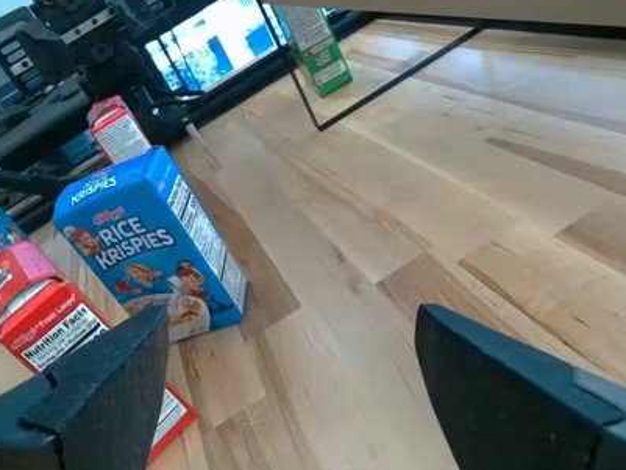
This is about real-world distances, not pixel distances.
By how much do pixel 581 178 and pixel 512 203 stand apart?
40 mm

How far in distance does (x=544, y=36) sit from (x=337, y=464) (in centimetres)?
42.5

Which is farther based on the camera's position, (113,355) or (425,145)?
(425,145)

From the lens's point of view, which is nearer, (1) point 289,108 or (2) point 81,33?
(2) point 81,33

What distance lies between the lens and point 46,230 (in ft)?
2.14

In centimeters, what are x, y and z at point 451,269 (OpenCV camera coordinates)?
(7.9, 2.0, 30.4)

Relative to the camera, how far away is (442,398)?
0.10 metres

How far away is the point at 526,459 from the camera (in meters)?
0.07

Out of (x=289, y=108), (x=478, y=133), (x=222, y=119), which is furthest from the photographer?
(x=222, y=119)

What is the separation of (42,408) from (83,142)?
1094 mm

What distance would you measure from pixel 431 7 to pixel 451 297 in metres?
0.15

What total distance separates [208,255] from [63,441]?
10.39 inches

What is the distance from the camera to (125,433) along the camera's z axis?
77 millimetres

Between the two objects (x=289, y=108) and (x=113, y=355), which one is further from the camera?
(x=289, y=108)

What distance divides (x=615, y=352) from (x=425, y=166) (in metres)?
0.20

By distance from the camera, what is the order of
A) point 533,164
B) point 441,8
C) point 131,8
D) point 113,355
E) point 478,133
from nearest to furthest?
point 113,355 < point 441,8 < point 533,164 < point 478,133 < point 131,8

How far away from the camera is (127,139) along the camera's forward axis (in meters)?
0.45

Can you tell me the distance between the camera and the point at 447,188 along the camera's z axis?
0.37 metres

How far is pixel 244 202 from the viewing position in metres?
0.48

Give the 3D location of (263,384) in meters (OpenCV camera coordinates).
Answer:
(-0.029, 0.087, 0.291)

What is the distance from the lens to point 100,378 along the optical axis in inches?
2.71

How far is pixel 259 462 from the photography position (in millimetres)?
252

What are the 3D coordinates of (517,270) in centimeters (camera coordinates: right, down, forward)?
(10.8, 1.9, 28.5)
